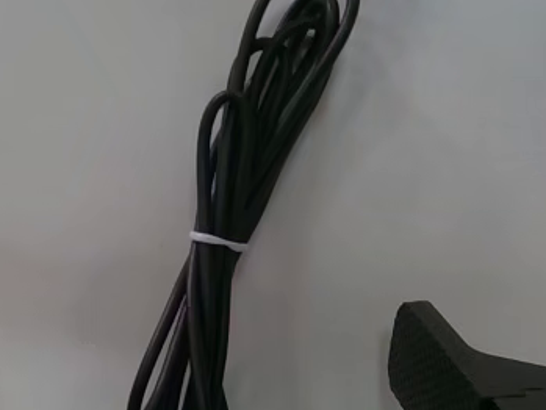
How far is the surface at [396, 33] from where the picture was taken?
17.5 centimetres
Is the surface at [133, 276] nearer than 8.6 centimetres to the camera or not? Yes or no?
no
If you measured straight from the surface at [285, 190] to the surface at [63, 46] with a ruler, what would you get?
7.0 centimetres
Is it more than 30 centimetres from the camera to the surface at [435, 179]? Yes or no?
no
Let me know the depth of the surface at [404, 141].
17.1 centimetres
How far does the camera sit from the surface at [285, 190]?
17.1 centimetres
